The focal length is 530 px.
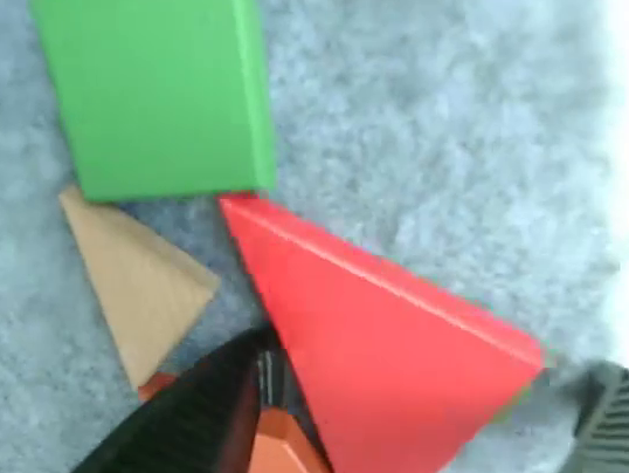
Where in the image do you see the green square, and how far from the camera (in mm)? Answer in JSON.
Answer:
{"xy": [153, 79], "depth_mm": 85}

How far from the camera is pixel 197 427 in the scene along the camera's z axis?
3.51 inches

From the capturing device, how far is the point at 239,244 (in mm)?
96

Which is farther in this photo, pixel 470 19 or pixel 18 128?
pixel 18 128

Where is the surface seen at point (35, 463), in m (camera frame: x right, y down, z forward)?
(-0.078, 0.063, 0.149)

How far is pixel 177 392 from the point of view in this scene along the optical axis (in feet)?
0.311

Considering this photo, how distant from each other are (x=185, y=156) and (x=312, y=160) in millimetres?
22

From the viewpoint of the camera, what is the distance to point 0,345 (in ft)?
0.432

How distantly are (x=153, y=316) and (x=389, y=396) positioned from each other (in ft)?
0.162

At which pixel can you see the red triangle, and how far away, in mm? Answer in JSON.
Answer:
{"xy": [384, 354], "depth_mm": 98}

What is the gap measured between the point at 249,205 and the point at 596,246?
0.203 ft

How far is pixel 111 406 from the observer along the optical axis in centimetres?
13.4

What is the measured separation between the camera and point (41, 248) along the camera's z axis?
0.116m

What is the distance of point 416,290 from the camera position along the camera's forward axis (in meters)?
0.097

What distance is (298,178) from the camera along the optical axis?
0.097 meters

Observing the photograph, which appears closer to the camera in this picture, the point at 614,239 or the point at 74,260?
the point at 614,239

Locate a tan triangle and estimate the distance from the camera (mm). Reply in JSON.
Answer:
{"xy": [136, 283], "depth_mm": 103}

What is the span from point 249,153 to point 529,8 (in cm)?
4.8

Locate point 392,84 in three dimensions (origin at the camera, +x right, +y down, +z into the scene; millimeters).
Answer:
(13, -25, 87)
